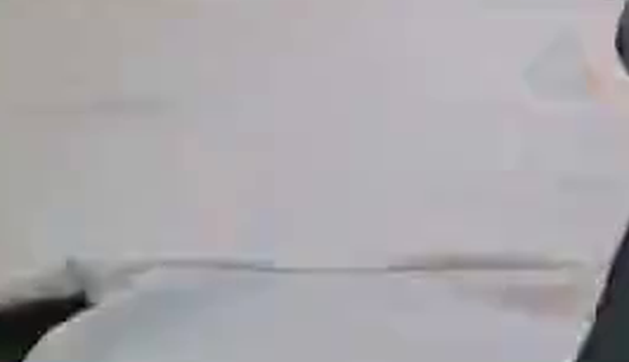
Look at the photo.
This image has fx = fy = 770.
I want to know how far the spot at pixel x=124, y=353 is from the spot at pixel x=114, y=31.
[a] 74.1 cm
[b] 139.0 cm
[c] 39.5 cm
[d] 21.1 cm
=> c
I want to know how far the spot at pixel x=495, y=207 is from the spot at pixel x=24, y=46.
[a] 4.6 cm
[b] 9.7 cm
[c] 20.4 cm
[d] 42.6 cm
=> d
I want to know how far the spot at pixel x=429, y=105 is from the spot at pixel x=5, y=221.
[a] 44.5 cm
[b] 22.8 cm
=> b
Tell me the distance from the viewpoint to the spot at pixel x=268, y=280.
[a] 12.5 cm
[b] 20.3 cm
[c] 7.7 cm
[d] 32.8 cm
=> d
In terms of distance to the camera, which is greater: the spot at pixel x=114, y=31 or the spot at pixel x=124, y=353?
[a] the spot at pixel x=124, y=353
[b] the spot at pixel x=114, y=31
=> b
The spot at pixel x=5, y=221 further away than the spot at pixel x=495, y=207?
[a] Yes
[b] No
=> a
